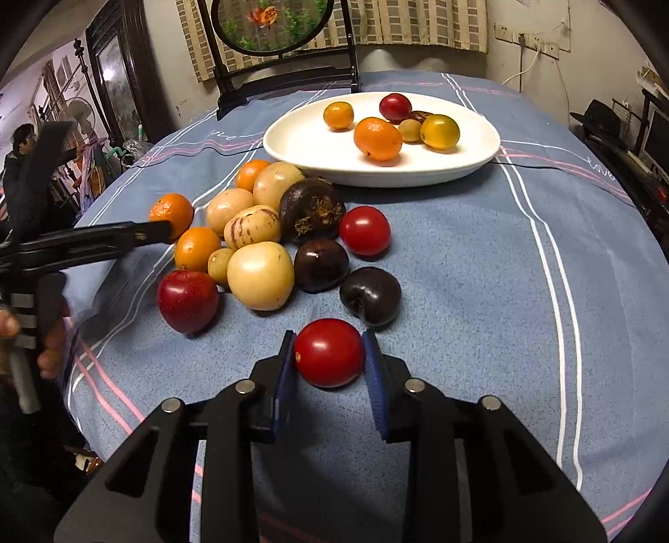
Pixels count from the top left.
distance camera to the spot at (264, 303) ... 13.2 centimetres
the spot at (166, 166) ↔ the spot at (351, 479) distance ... 47.9 centimetres
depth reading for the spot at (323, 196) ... 16.2 centimetres
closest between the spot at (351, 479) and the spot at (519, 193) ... the spot at (351, 479)
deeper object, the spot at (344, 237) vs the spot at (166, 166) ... the spot at (166, 166)
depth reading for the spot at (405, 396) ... 7.2 centimetres
